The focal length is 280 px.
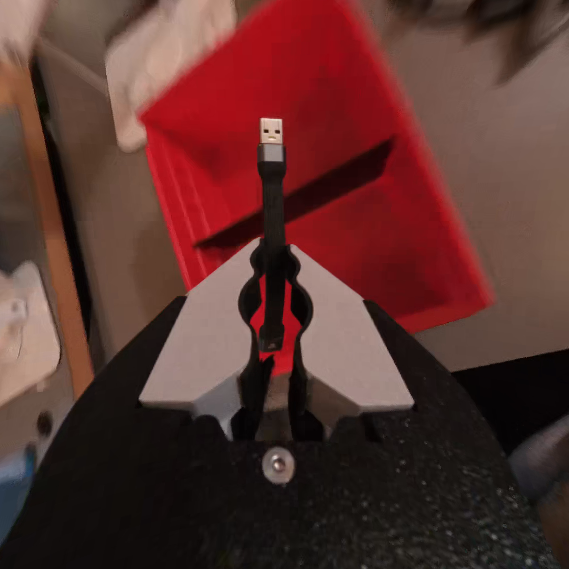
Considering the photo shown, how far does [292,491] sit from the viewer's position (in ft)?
0.158

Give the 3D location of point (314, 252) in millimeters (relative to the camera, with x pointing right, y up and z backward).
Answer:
(34, 38, -316)

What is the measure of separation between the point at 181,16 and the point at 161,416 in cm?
51.3

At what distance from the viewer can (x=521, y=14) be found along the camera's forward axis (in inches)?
9.67

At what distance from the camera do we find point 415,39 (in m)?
0.276

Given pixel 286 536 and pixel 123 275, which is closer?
pixel 286 536

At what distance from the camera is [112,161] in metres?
0.418

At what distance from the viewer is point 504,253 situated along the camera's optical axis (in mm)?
260

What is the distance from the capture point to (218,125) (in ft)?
1.041

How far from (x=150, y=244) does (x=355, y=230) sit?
290mm

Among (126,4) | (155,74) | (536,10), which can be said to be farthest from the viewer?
(126,4)

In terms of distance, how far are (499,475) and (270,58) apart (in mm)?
339

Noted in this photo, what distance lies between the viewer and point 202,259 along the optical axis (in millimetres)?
277

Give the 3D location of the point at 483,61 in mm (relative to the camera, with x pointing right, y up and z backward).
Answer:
(186, 211, -258)

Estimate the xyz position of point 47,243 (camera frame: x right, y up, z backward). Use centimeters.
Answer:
(-35.9, 6.3, -40.3)

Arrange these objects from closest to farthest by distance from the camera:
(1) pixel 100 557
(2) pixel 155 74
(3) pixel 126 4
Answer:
(1) pixel 100 557 < (2) pixel 155 74 < (3) pixel 126 4

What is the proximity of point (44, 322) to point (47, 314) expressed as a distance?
0.042ft

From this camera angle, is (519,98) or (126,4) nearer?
(519,98)

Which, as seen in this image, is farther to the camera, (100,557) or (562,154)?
(562,154)

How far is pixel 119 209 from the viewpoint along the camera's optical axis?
0.416m

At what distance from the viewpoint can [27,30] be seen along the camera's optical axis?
23.2cm

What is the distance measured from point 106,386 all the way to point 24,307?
0.485 meters

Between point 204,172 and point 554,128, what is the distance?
0.354m
